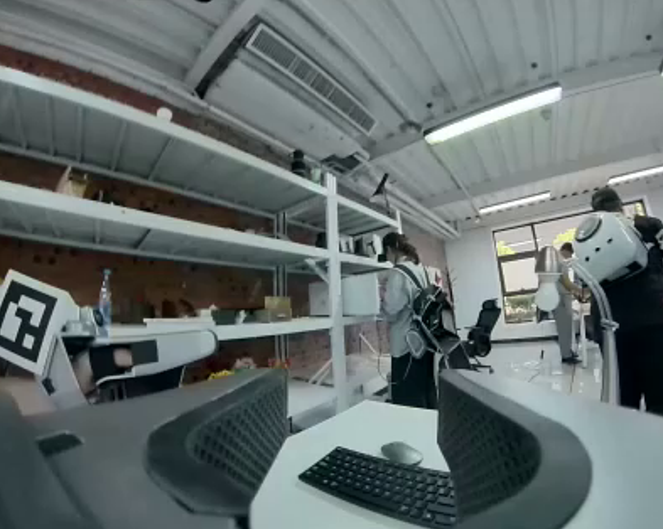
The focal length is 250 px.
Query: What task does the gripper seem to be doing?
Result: Reaching toward a keyboard and mouse
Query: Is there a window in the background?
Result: Yes, there is a window at the far end of the room.
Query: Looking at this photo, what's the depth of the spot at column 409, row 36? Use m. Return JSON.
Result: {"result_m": 1.34}
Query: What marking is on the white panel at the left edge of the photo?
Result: A black-and-white square marker pattern
